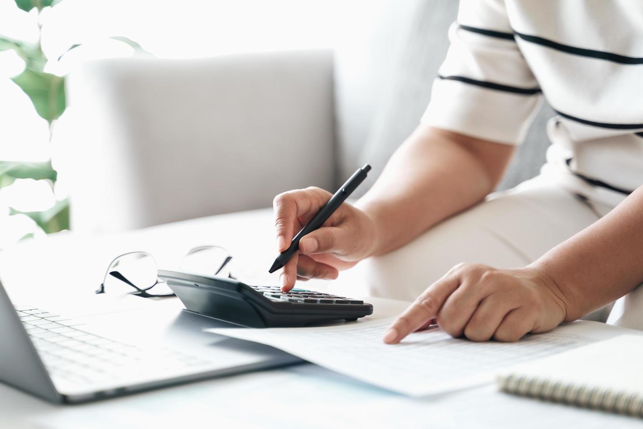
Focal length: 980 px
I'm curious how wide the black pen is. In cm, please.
0.9 centimetres
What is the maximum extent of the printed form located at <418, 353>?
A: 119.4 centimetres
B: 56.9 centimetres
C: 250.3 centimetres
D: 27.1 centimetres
D: 27.1 centimetres
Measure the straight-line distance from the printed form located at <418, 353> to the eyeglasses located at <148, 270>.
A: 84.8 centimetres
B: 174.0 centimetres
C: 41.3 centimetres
C: 41.3 centimetres
